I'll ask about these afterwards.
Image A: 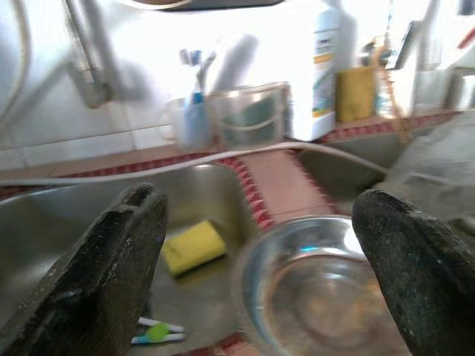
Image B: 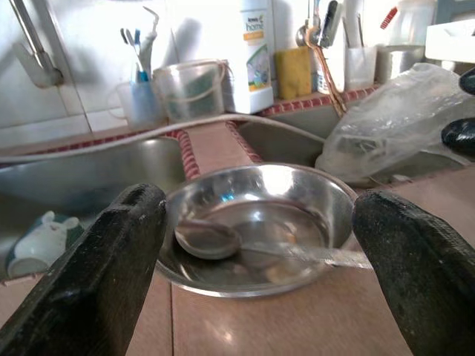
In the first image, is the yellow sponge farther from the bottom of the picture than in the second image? no
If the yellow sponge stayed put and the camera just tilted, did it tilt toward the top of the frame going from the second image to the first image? yes
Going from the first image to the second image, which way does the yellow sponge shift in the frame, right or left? right
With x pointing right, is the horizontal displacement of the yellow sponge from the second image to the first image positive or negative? negative
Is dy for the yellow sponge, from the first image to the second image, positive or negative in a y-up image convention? positive
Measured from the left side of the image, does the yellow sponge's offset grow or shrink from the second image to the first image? shrink
